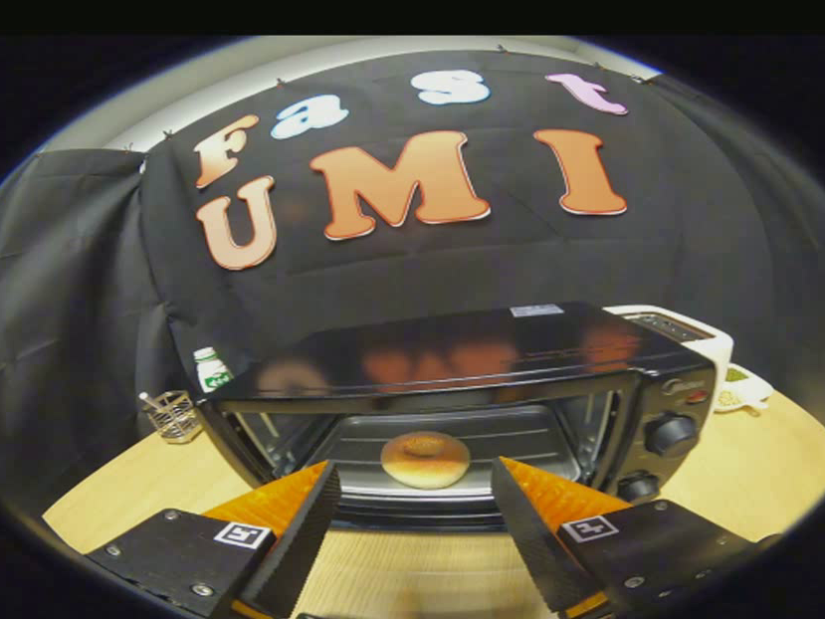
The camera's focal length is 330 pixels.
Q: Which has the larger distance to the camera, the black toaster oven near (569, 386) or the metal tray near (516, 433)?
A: metal tray
